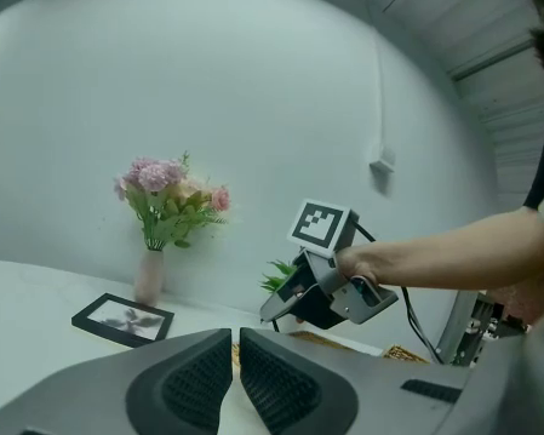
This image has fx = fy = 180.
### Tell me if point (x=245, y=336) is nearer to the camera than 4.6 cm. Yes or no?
no

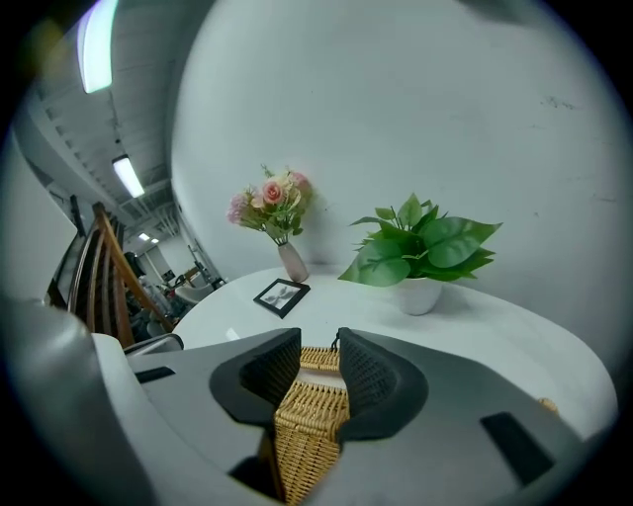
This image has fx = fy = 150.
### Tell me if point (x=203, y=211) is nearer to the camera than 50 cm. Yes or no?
no

